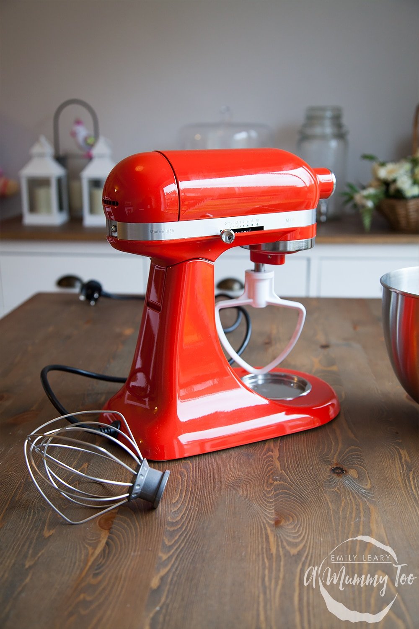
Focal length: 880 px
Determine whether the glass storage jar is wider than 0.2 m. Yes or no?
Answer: no
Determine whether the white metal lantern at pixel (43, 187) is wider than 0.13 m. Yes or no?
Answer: no
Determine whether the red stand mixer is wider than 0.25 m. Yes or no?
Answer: no
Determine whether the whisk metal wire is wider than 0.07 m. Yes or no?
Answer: yes
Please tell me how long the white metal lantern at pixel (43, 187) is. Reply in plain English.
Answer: Probably 0.18 m.
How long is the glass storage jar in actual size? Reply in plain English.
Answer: Probably 0.23 m.
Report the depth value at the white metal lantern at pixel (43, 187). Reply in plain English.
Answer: 1.79 m or so.
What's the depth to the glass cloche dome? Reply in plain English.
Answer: Roughly 1.83 m from the viewpoint.
